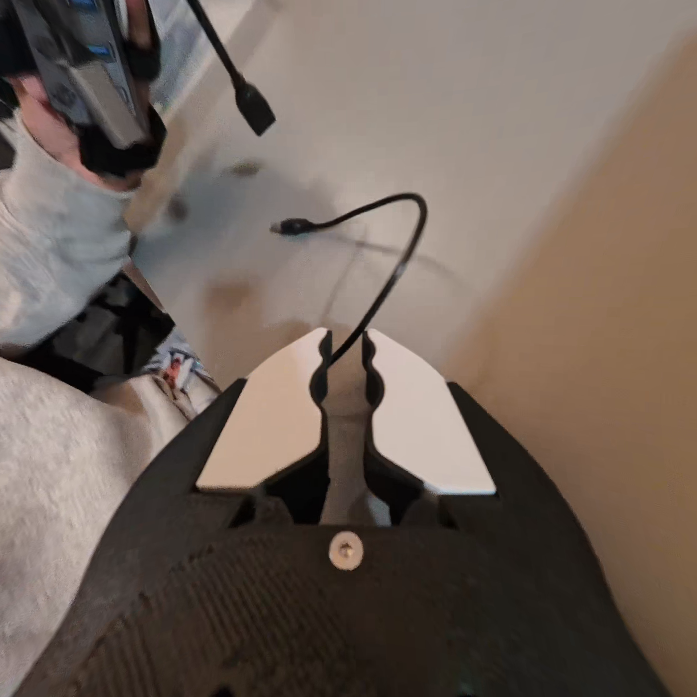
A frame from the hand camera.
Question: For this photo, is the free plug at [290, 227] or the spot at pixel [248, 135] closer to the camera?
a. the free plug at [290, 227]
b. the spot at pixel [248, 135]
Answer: a

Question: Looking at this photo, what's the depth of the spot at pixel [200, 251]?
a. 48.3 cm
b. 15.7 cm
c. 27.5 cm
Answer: c

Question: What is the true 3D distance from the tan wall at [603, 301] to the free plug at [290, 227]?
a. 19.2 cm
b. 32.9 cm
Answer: a

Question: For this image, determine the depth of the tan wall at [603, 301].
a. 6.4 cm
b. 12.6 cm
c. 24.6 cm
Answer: b

